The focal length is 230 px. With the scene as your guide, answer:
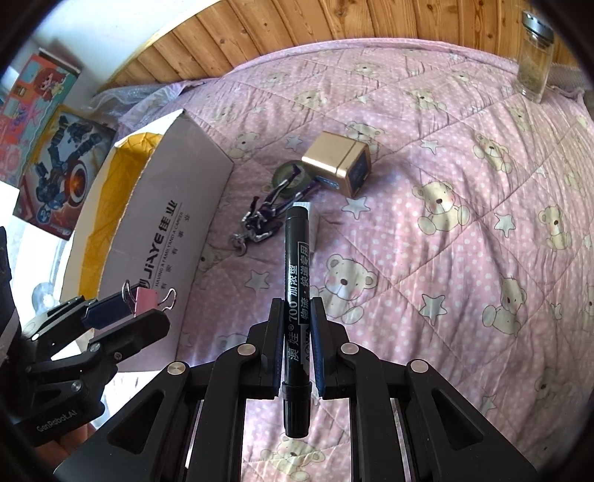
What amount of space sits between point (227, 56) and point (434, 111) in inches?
20.05

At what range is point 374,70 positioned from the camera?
11.35 inches

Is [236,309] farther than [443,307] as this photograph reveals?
Yes

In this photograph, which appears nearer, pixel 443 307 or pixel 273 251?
pixel 443 307

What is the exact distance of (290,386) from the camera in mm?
101

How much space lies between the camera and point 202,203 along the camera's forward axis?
26.6cm

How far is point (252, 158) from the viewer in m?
0.302

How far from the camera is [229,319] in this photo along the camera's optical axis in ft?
0.767

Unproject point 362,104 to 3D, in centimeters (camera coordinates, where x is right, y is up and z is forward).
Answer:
(9.7, 20.1, 26.9)

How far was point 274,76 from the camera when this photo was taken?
0.369 metres

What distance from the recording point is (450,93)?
0.736ft

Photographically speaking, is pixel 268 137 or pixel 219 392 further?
pixel 268 137

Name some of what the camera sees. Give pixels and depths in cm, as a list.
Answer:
- cardboard box (163, 237): 21.5 cm
- black marker (294, 281): 12.0 cm
- clip (147, 298): 12.8 cm

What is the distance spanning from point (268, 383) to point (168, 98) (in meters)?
0.772

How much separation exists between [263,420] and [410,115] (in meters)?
0.398

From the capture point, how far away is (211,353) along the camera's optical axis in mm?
227

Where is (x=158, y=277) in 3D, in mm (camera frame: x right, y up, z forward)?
(-147, -35, 214)

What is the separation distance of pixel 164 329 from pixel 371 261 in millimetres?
176
